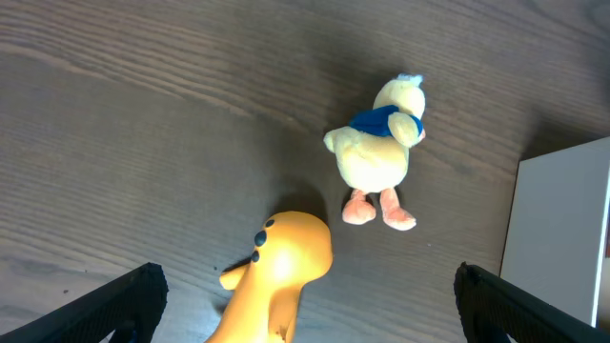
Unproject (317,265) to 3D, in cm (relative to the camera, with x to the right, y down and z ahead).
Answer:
(0.8, 7.7, 25.4)

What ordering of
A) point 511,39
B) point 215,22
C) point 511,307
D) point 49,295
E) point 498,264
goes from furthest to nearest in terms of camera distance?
point 511,39, point 215,22, point 498,264, point 49,295, point 511,307

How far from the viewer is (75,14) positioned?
332 millimetres

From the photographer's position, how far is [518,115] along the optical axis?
351mm

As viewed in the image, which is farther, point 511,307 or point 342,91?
point 342,91

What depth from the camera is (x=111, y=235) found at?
29.5 cm

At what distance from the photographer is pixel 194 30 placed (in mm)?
339

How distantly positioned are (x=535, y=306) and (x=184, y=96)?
0.33 m

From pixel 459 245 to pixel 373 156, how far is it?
0.482 feet

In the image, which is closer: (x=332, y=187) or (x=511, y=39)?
(x=332, y=187)

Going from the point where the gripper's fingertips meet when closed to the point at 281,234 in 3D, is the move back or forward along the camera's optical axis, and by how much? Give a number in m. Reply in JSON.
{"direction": "forward", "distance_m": 0.153}

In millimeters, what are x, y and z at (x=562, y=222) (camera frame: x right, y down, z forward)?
(218, 43, 261)

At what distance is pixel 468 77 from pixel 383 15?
0.12 meters

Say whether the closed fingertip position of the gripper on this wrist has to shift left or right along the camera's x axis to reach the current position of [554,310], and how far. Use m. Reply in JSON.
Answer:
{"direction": "right", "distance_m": 0.054}

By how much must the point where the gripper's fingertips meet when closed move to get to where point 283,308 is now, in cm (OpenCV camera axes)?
(-1.7, 6.8, 13.5)

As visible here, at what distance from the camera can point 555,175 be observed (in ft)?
0.93

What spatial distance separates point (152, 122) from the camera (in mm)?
317

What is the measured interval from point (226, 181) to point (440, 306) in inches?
9.78

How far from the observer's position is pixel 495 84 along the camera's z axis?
356 mm

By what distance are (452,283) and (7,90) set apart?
1.617ft

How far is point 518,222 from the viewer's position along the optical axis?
1.027 feet

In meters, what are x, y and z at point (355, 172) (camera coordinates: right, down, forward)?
(0.042, 0.001, 0.271)

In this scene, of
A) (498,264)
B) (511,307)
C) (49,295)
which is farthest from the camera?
(498,264)

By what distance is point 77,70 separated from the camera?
321mm

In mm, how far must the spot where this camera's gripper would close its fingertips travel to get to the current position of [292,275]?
156

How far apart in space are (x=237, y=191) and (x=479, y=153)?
26.4 centimetres

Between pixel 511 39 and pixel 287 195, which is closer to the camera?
pixel 287 195
